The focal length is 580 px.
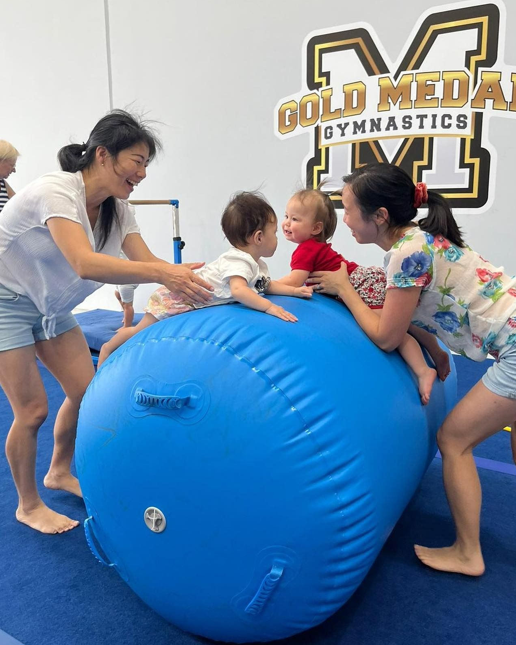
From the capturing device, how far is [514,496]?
7.31ft

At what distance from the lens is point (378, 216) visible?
1695 millimetres

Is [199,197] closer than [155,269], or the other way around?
[155,269]

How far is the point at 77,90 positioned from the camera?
5414 millimetres

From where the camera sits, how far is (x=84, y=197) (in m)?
1.83

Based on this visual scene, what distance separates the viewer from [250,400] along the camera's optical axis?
126 centimetres

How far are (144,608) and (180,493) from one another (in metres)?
0.62

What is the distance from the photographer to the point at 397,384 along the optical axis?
160cm

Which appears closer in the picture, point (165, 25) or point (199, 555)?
point (199, 555)

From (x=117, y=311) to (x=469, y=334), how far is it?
3.92m

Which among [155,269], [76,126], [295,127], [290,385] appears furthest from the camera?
[76,126]

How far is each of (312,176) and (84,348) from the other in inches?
110

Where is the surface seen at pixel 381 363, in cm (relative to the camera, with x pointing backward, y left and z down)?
(-158, -34, 11)

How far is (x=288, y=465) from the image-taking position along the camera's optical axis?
1222mm

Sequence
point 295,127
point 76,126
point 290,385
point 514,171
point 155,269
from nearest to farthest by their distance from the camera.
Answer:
point 290,385 < point 155,269 < point 514,171 < point 295,127 < point 76,126

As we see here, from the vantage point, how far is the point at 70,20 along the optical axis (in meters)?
5.30

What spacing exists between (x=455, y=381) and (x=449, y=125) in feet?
7.16

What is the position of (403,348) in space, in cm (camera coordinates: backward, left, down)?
(-175, -44, 8)

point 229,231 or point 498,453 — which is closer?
point 229,231

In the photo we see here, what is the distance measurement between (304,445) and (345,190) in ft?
2.70

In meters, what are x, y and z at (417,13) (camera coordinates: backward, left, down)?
(-3.79, -1.06, -2.05)

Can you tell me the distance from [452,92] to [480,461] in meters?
2.50

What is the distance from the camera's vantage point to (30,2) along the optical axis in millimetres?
5501
